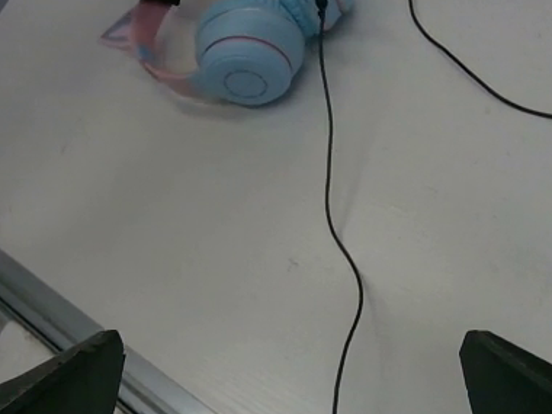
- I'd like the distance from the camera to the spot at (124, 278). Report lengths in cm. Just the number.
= 47.1
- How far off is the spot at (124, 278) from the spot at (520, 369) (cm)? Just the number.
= 40.3
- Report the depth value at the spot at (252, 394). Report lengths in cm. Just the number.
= 37.6
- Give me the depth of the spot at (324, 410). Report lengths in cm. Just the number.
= 35.0
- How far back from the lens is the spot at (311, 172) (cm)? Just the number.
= 42.8
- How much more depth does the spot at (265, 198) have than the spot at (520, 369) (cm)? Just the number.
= 33.0
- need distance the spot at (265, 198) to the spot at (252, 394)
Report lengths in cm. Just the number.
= 14.6
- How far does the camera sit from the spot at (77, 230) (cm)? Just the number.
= 51.9
